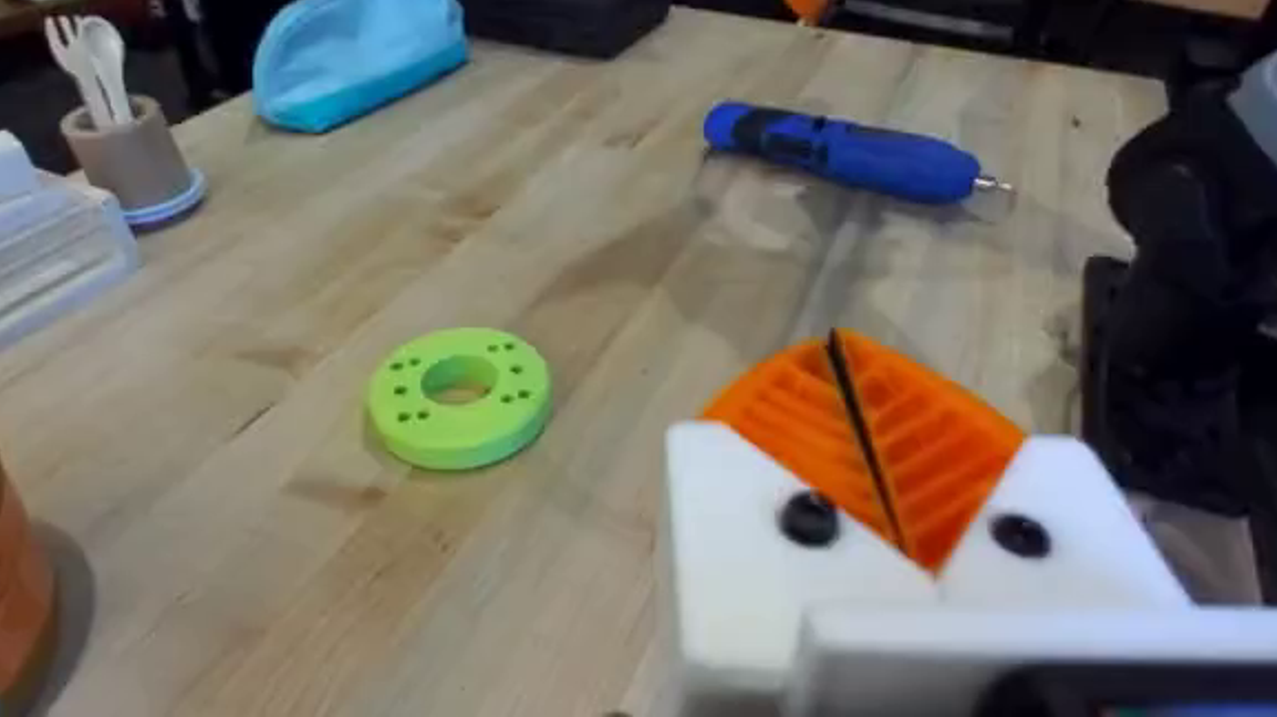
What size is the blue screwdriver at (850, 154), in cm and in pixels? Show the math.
True size ≈ 23.2 cm
Edge pixels: (703, 125), (1009, 186)
Apparent size = √((1009 - 703)² + (186 - 125)²) = 312 px
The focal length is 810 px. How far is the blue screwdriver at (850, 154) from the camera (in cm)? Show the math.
Depth = focal length × true size / apparent size = 810 × 23.2 / 312 = 60.2 cm
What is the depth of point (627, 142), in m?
0.658
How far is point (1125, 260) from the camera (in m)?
0.531
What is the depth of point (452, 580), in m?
0.331
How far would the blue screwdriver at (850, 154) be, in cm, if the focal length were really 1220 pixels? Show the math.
Depth = focal length × true size / apparent size = 1220 × 23.2 / 312 = 90.7 cm
